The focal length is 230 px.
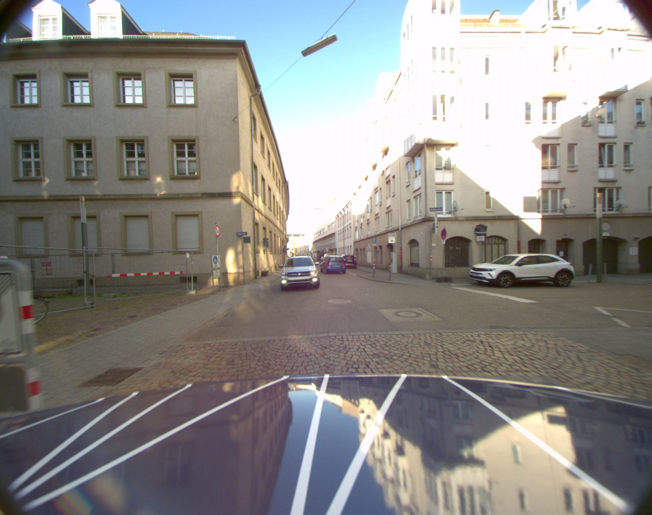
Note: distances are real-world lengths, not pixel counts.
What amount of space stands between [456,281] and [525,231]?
509 centimetres

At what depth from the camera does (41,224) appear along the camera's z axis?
12.8m

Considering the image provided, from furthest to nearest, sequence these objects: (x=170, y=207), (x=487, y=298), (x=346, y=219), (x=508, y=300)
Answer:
(x=346, y=219)
(x=170, y=207)
(x=487, y=298)
(x=508, y=300)

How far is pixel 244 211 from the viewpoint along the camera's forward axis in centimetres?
1355

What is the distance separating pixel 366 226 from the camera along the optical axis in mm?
27671

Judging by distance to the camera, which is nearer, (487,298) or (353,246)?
(487,298)

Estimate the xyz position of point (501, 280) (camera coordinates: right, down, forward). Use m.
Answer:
(7.91, 0.93, 10.39)

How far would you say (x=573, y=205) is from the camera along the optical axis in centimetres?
1366

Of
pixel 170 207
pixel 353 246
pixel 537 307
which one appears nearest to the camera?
pixel 537 307

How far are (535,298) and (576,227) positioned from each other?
9379 millimetres

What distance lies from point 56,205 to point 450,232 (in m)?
22.2

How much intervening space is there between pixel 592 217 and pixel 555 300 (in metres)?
10.3

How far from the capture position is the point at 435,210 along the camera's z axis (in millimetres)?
11968

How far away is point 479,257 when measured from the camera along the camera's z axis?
44.5ft

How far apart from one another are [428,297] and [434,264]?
5.63 meters

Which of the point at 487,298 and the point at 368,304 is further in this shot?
the point at 487,298

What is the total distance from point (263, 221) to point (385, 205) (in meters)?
10.8

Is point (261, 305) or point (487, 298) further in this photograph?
point (487, 298)

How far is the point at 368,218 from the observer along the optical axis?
26954mm

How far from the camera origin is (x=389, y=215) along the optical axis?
2023 centimetres

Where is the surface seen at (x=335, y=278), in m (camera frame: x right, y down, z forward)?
(0.61, 1.30, 16.40)

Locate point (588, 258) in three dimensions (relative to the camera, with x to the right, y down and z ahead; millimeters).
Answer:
(16293, -86, 14285)

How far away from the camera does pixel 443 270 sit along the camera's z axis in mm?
13465
